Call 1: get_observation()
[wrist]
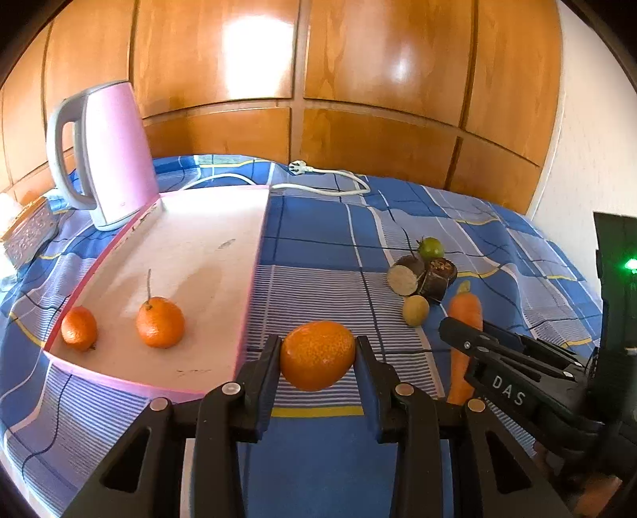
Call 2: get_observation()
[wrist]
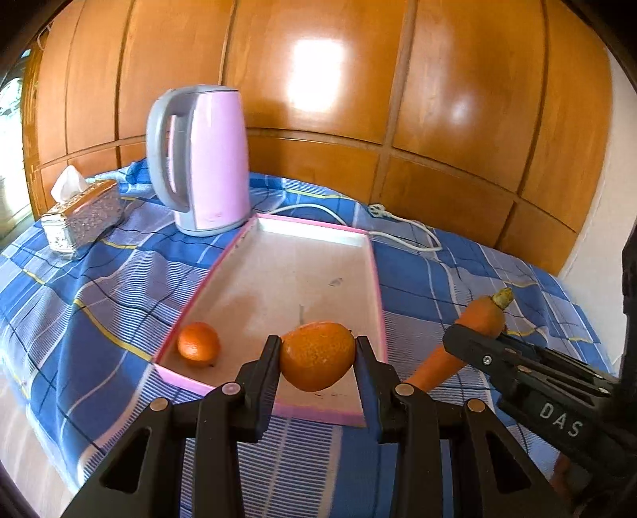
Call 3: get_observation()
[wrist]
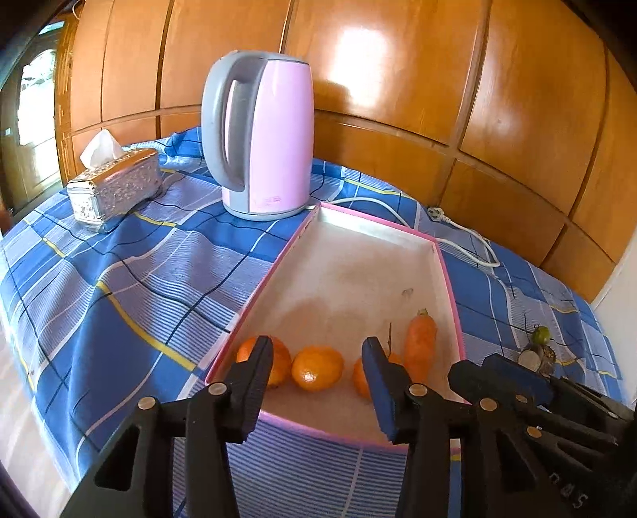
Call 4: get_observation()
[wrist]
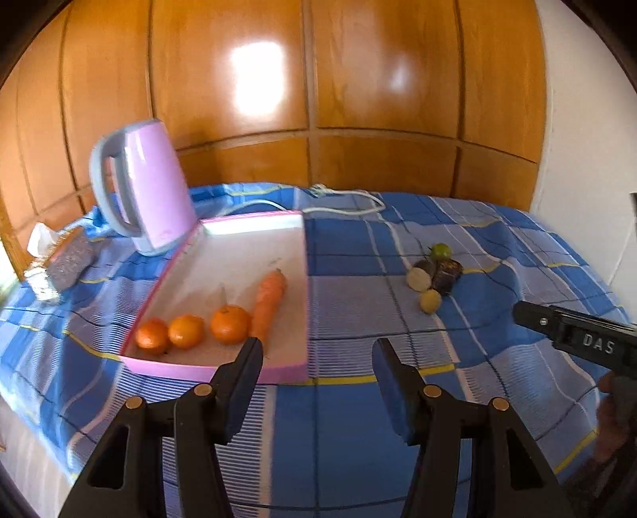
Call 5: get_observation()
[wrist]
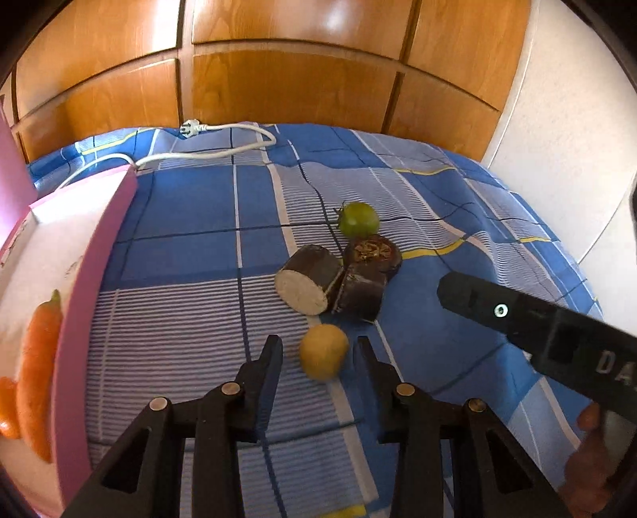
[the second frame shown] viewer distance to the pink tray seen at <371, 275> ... 11.8 in
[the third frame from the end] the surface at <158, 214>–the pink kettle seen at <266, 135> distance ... 8.8 in
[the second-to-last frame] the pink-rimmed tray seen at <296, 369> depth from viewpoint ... 6.8 in
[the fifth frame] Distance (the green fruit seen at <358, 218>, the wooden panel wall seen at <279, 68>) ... 12.7 in
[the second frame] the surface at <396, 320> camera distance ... 11.1 in
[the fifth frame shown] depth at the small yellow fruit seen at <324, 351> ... 4.4 in
